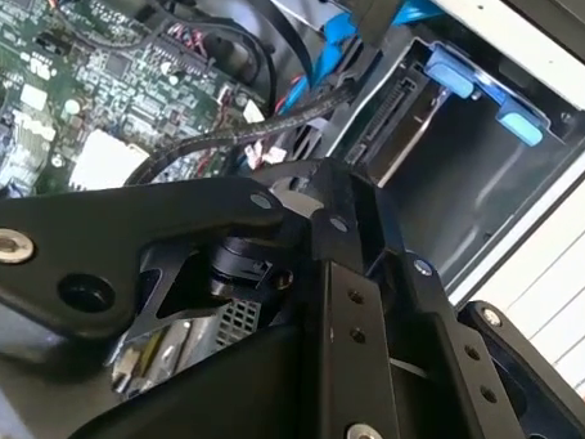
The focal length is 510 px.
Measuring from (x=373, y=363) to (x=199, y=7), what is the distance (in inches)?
10.51

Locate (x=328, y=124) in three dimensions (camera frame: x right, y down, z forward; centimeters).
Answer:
(1.6, -4.0, 21.6)

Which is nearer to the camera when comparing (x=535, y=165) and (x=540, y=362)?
(x=540, y=362)

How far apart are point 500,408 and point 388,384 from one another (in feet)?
0.067

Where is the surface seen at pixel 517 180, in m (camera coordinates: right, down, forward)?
(0.088, -0.015, 0.193)

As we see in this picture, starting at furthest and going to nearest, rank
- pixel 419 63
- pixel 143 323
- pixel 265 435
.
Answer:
pixel 419 63, pixel 143 323, pixel 265 435

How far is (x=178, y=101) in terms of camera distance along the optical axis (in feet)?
1.025

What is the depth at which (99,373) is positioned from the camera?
7.2 centimetres

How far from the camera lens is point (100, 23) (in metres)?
0.294

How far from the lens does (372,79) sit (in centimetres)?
18.3

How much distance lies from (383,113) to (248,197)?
8.5 centimetres

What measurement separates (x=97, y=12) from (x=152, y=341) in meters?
0.232

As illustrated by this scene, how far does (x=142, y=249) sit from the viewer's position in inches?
3.33

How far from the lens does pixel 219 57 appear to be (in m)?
0.302

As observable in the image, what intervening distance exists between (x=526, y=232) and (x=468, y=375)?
0.362 feet

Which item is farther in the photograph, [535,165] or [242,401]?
[535,165]

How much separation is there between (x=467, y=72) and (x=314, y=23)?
77mm

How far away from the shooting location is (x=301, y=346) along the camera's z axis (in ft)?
0.282

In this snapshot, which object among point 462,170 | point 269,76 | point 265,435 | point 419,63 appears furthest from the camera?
point 269,76

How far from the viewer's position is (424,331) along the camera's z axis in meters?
0.100

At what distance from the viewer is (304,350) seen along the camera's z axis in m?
0.085

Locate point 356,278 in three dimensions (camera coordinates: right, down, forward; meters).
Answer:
(0.013, 0.011, 0.098)

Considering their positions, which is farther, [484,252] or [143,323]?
[484,252]
